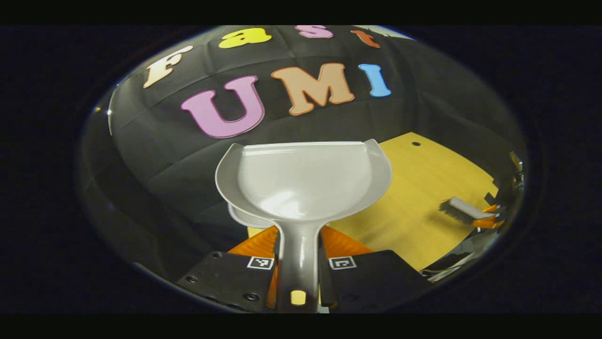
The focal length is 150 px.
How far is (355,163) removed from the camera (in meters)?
0.169

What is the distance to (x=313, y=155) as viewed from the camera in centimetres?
17.4

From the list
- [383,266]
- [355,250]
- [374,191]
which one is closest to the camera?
[383,266]

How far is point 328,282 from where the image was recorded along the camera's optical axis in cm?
5.0

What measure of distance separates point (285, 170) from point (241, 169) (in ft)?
0.181

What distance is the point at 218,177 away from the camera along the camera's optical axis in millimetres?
136

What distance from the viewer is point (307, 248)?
0.311 ft

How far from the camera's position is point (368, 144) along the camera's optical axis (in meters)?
0.177

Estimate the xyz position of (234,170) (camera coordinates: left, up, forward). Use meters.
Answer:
(0.078, 0.002, 0.166)

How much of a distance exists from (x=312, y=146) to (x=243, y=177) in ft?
0.305

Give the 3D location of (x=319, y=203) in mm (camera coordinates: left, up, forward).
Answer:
(-19, -35, 147)

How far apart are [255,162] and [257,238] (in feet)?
0.356

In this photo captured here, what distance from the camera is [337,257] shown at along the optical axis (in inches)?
2.92

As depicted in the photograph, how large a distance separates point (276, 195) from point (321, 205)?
0.048m

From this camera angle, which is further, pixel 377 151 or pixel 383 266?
pixel 377 151

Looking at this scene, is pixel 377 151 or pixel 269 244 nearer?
pixel 269 244

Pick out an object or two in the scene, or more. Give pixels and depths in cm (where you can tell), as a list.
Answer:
- worktop (423, 188)
- dustpan (303, 181): 16.1 cm

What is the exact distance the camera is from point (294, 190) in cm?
15.6
